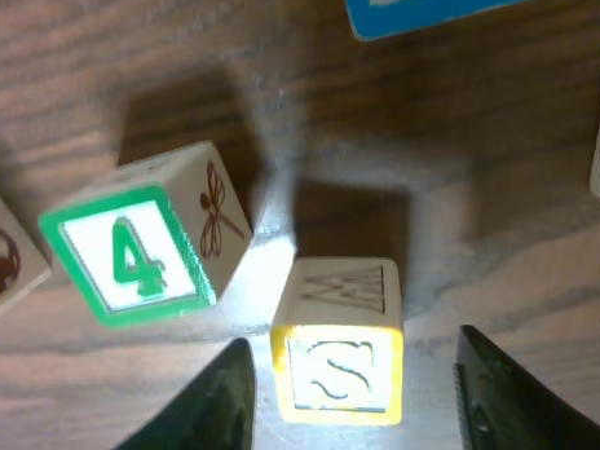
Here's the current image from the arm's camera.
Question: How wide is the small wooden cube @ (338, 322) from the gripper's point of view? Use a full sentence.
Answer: Side to side, the width of the small wooden cube @ (338, 322) is about 2.9 cm.

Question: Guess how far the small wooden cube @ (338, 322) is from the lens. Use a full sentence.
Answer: From the look of it, the small wooden cube @ (338, 322) is 9.1 cm from the camera.

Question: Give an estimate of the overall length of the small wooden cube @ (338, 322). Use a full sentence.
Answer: End to end, the small wooden cube @ (338, 322) spans about 4.0 cm.

